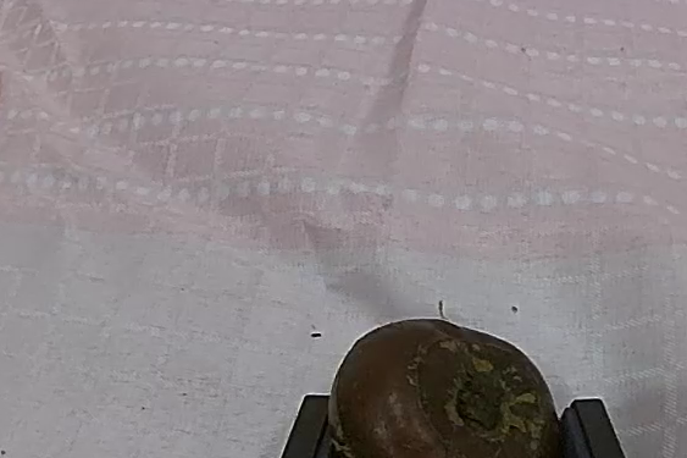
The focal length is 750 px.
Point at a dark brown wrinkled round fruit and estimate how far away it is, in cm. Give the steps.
Location: (443, 419)
Endpoints: (332, 431), (558, 431)
Apparent size = 558 - 332 = 226 px
Actual size ~ 3.2 cm
Depth = focal length * actual size / apparent size = 750 * 3.2 / 226 = 10.6 cm
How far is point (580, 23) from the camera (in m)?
0.197
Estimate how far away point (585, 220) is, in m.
0.150
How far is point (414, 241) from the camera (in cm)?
14.4
